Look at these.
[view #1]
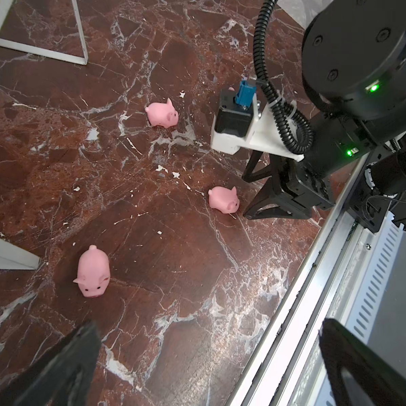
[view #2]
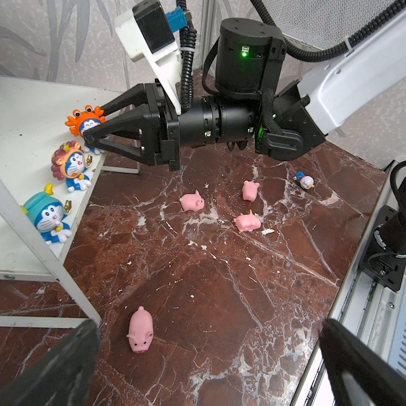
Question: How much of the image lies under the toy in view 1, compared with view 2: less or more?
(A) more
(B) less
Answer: (A) more

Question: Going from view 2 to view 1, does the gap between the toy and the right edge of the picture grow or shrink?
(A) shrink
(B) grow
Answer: (A) shrink

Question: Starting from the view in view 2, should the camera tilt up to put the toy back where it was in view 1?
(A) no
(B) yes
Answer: (A) no

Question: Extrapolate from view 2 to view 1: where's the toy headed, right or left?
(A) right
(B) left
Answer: (A) right

